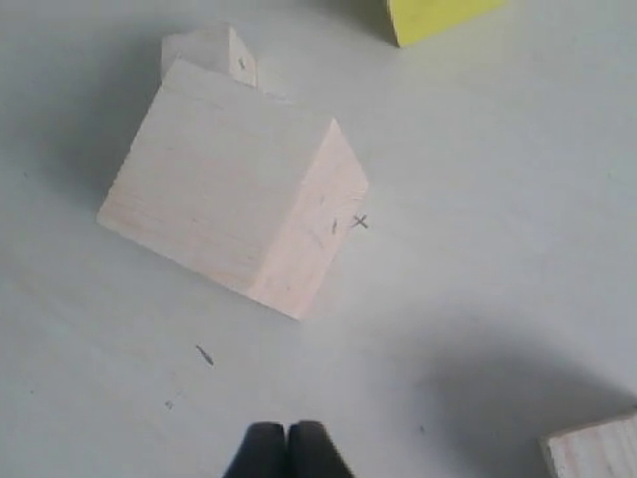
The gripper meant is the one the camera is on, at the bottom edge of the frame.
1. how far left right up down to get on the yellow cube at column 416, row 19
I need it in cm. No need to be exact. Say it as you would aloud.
Seven centimetres right, then nine centimetres up
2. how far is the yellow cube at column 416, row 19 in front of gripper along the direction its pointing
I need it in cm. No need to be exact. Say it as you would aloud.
Twenty-four centimetres
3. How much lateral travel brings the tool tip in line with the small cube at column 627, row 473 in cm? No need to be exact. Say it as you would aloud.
Twelve centimetres right
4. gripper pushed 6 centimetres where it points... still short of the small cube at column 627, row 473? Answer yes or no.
Yes
